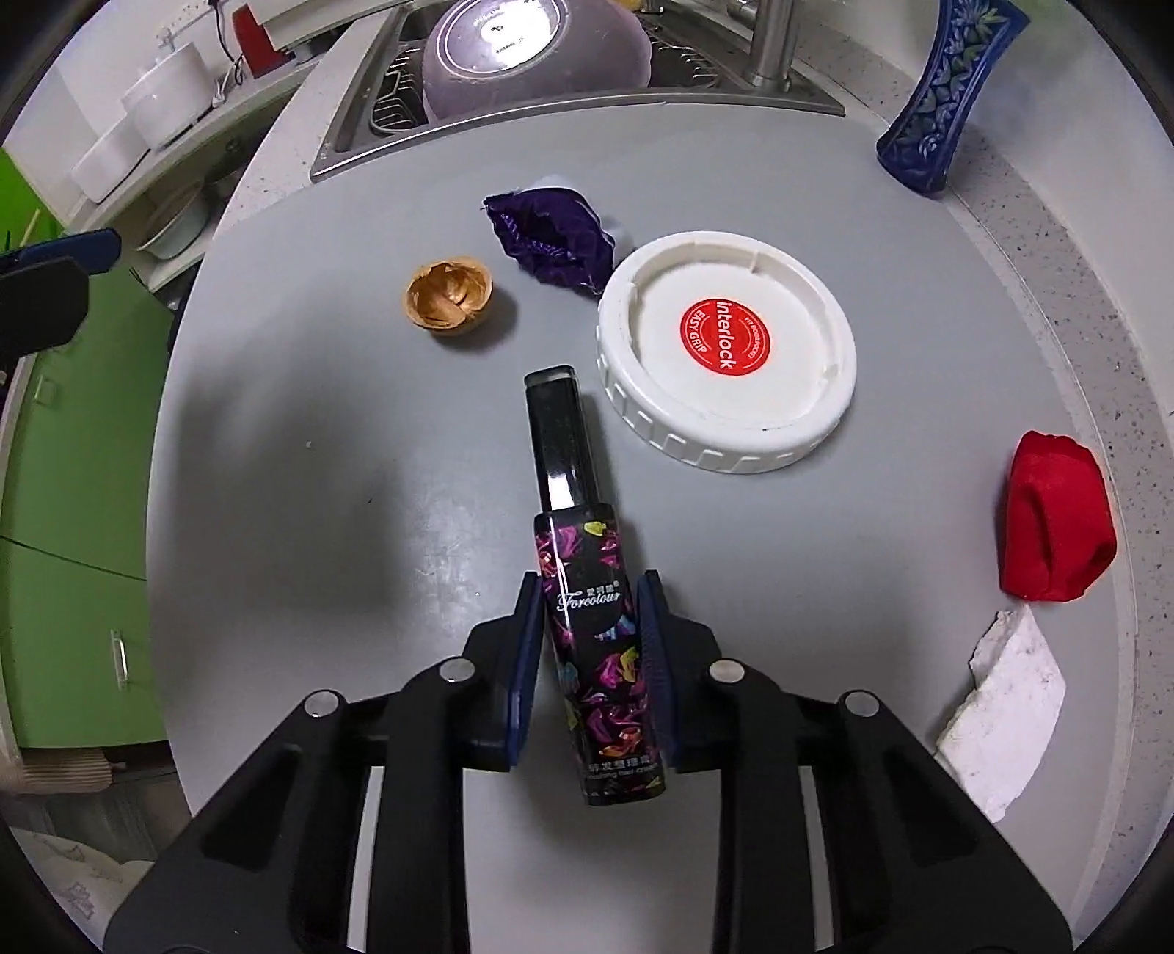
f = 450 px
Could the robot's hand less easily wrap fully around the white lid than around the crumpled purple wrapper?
yes
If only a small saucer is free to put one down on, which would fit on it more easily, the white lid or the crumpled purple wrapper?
the crumpled purple wrapper
